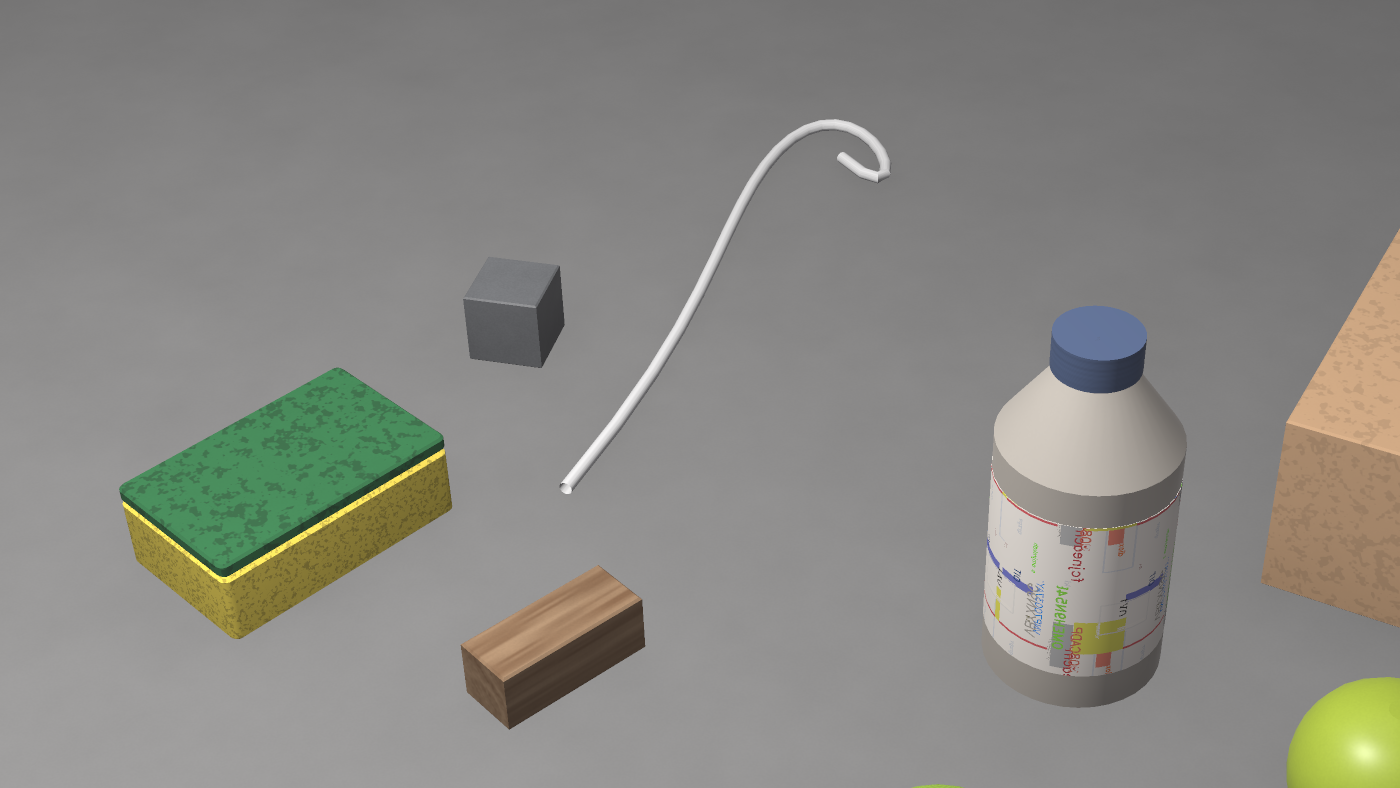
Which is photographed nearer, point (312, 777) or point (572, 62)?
point (312, 777)

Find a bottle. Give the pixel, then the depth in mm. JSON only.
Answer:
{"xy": [1082, 519], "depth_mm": 719}

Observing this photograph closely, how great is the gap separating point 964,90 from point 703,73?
0.433 feet

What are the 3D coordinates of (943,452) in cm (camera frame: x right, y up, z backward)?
(9.6, -2.3, -88.4)

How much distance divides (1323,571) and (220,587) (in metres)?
0.393

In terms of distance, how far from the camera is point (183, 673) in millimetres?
798

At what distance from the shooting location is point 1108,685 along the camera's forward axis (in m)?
0.765

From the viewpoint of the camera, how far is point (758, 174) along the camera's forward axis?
104.4cm

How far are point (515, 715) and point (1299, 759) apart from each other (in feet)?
0.853

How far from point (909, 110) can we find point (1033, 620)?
40.6cm

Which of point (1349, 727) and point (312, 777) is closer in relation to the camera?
point (1349, 727)

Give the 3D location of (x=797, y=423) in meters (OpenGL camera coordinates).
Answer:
(0.039, -0.012, -0.902)

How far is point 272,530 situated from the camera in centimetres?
80.2

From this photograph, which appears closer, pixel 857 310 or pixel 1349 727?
pixel 1349 727

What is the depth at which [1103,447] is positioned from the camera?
0.712 metres

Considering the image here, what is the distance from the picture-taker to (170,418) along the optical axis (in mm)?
918

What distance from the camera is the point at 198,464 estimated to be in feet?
2.734

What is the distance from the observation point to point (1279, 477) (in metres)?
0.786
